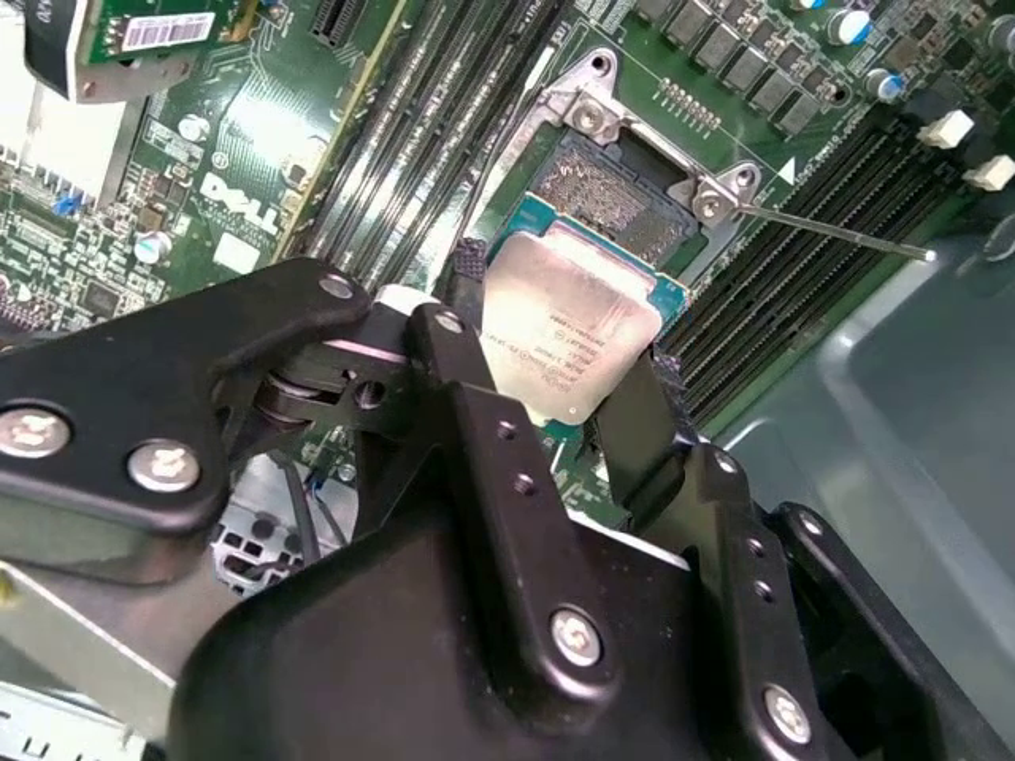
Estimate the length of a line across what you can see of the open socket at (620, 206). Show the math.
True size ≈ 5.0 cm
Opposite edges: (548, 158), (677, 245)
Apparent size = √((677 − 548)² + (245 − 158)²) = 156 px
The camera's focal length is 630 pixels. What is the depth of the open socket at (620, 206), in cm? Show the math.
Depth = focal length × true size ÷ apparent size = 630 × 5.0 ÷ 156 = 20.2 cm
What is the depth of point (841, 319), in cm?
21.6
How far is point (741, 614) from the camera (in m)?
0.077
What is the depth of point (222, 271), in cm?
21.8
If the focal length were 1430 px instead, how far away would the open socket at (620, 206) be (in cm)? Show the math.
Depth = focal length × true size ÷ apparent size = 1430 × 5.0 ÷ 156 = 45.8 cm
